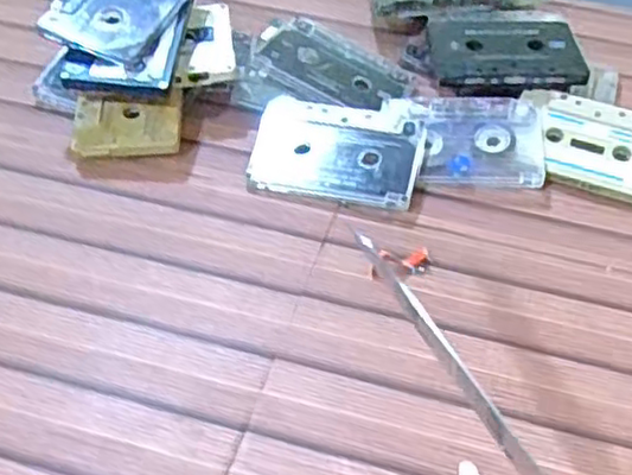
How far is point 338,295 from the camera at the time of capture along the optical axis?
427 mm

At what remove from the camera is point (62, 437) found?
14.52 inches

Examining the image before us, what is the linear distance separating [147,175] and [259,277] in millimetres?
109

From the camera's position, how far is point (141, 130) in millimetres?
497

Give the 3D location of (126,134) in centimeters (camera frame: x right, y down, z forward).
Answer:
(-11.6, -6.3, 49.6)

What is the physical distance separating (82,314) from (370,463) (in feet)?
0.55

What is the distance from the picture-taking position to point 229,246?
1.474ft

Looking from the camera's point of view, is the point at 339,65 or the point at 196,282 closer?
the point at 196,282

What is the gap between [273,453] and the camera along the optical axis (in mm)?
360

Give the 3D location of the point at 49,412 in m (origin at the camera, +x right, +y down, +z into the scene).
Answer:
(-0.124, 0.081, 0.378)

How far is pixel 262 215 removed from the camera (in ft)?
1.54

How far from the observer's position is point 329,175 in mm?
478

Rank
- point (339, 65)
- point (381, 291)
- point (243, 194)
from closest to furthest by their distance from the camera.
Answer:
point (381, 291), point (243, 194), point (339, 65)

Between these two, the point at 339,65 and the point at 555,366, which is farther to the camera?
the point at 339,65

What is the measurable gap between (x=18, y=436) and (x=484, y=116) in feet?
1.06

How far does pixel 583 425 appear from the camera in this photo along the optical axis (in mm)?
369

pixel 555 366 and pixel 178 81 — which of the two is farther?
pixel 178 81

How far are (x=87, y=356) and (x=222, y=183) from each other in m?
0.14

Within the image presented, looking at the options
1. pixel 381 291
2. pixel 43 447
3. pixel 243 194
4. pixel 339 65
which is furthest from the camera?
pixel 339 65

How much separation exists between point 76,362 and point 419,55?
1.083 ft

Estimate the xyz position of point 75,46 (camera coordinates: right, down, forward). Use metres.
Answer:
(-0.144, -0.114, 0.487)

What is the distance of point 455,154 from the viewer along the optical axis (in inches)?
19.27
